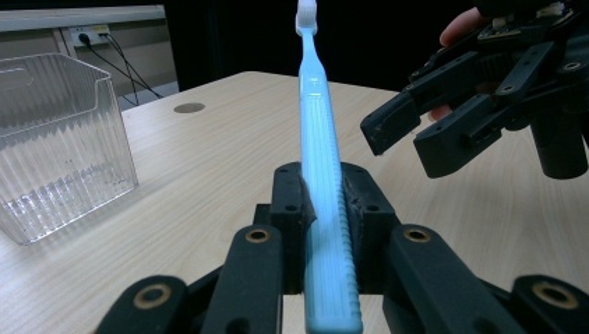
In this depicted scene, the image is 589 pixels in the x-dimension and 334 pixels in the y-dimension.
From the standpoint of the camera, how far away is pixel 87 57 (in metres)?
1.430

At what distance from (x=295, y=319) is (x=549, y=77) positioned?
18.3 cm

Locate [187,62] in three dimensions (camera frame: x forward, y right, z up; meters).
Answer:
(1.449, -0.512, 0.503)

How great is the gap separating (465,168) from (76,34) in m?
1.684

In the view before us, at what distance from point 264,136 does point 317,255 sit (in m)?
0.330

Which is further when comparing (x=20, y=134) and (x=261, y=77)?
(x=261, y=77)

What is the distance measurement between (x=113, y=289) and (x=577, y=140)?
0.312 metres

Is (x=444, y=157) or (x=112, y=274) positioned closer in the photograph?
(x=444, y=157)

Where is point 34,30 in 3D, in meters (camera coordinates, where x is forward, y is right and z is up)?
(1.242, -1.073, 0.565)

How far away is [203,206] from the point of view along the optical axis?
0.267 meters

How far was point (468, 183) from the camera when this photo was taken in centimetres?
29.5

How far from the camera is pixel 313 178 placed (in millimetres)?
81

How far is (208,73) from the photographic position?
1.535 metres

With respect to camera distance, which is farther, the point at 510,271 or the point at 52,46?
the point at 52,46

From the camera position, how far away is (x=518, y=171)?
0.315 meters

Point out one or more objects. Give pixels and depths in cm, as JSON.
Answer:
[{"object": "light blue plastic toothbrush", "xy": [320, 172], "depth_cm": 8.2}]

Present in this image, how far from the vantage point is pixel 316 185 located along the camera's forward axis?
0.080 m

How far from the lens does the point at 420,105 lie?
0.199 m
